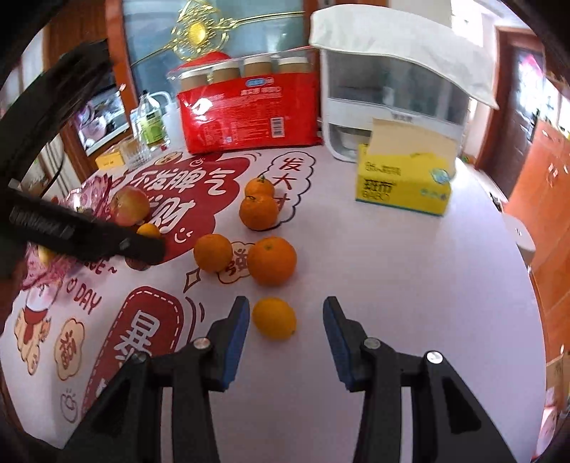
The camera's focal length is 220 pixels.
> Estimate the camera's range to the apple near (130, 206). Give it in mm. Tell me briefly.
255 mm, roughly.
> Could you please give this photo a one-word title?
Tabletop
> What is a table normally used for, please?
Holding things or eating at
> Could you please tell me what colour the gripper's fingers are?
The gripper's fingers are black.
> Give me the depth of the yellow tissue box near (404, 178). Give it in mm. Tell me briefly.
232 mm, roughly.
